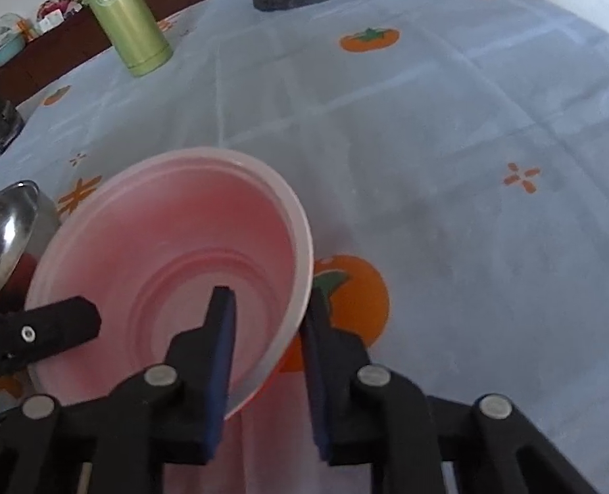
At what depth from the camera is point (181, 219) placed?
0.17 m

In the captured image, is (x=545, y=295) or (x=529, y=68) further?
(x=529, y=68)

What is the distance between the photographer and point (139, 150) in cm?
29.6

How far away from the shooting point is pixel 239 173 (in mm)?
146

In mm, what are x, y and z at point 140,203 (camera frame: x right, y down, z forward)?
(-71, -18, 163)

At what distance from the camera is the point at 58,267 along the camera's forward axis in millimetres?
146

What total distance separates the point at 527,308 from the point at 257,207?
110 mm

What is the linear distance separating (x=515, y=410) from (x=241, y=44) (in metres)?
0.39

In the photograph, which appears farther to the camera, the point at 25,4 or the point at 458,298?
the point at 25,4

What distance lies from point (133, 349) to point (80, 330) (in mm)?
31

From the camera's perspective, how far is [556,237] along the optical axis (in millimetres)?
146

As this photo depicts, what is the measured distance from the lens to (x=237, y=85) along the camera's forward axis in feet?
1.02

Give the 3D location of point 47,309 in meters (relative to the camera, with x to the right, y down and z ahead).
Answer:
(-0.090, 0.025, 0.121)

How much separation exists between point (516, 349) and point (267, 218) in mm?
103

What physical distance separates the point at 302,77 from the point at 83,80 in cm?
42.2

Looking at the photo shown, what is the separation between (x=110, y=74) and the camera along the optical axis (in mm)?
465

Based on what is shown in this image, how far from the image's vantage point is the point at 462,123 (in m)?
0.20

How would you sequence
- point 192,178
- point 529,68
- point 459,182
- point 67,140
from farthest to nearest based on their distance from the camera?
point 67,140 > point 529,68 > point 459,182 > point 192,178

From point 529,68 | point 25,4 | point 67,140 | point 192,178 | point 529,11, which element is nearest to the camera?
point 192,178

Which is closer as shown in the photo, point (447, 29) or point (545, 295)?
point (545, 295)

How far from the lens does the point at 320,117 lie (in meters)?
0.24

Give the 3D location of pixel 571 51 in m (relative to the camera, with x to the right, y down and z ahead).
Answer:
(0.188, -0.124, 0.207)
